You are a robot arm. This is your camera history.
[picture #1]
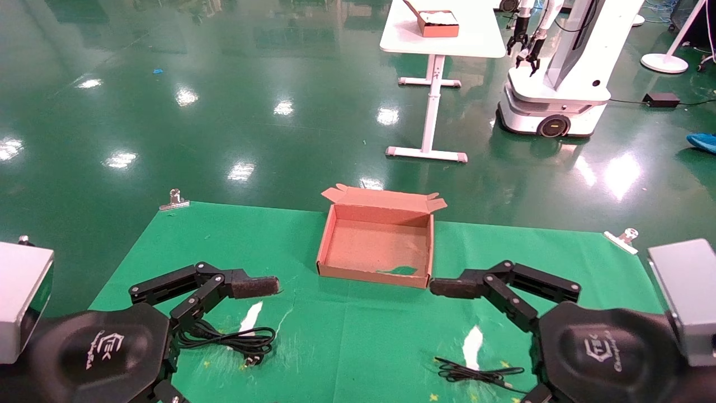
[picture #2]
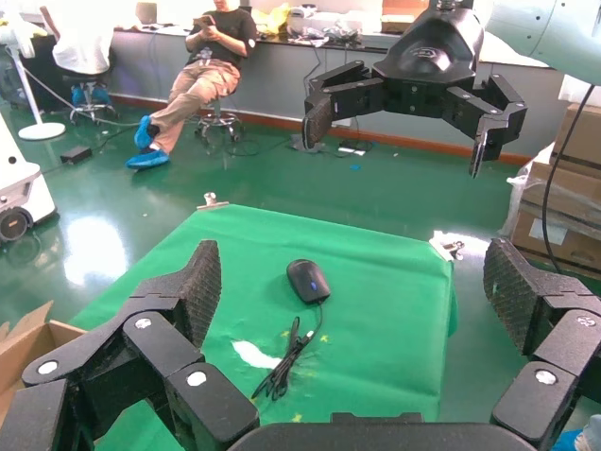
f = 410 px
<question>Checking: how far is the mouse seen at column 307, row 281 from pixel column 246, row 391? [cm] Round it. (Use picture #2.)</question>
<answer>Roughly 23 cm.</answer>
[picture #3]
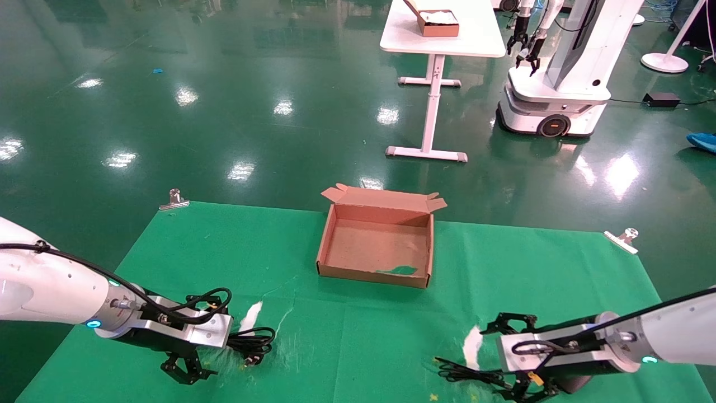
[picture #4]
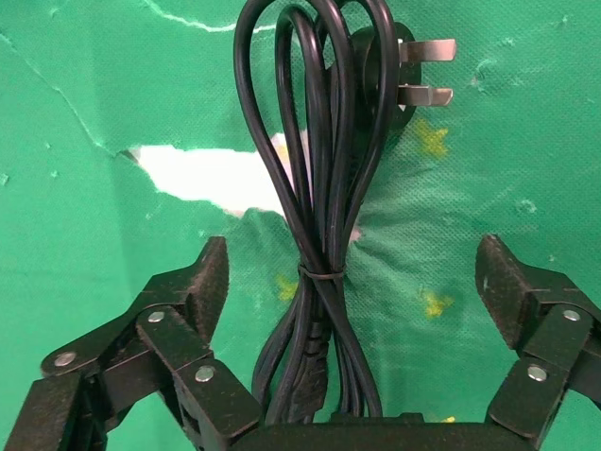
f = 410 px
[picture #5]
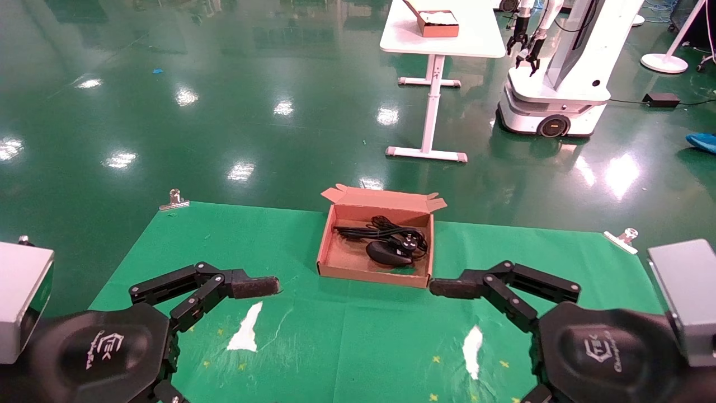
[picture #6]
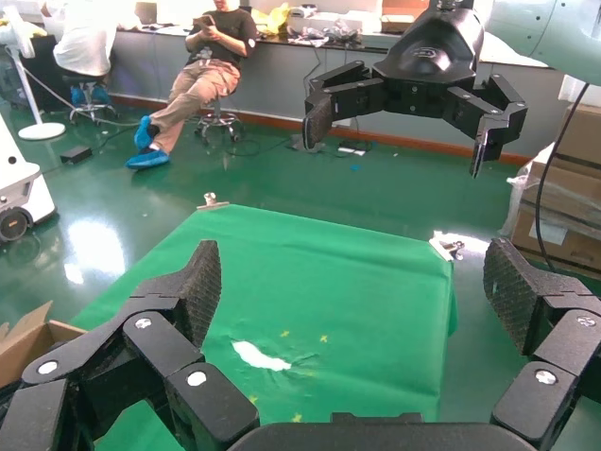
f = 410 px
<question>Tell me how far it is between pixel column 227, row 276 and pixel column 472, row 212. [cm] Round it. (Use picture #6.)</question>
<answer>Roughly 196 cm.</answer>
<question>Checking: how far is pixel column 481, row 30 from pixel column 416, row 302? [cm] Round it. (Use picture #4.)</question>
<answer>Roughly 12 cm.</answer>
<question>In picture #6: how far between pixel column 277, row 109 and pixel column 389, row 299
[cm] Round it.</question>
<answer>Roughly 281 cm.</answer>
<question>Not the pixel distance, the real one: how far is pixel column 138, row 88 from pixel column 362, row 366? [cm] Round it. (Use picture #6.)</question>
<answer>Roughly 371 cm.</answer>
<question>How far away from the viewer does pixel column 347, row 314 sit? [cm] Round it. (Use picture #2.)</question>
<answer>Roughly 71 cm.</answer>
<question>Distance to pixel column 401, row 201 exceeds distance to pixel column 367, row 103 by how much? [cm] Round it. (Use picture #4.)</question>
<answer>Roughly 4 cm.</answer>
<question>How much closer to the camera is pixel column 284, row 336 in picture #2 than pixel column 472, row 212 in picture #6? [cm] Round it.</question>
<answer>169 cm.</answer>
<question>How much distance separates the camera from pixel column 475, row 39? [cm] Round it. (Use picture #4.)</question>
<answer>Roughly 16 cm.</answer>
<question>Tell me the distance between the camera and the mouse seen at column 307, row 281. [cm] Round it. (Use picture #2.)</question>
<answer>Roughly 76 cm.</answer>
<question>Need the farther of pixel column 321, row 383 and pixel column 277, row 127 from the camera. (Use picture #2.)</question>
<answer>Pixel column 277, row 127.</answer>
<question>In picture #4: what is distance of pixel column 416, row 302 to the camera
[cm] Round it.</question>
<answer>Roughly 19 cm.</answer>
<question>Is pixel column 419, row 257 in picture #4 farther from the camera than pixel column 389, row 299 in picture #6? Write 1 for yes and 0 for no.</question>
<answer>0</answer>
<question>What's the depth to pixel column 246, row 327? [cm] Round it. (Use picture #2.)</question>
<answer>Roughly 69 cm.</answer>
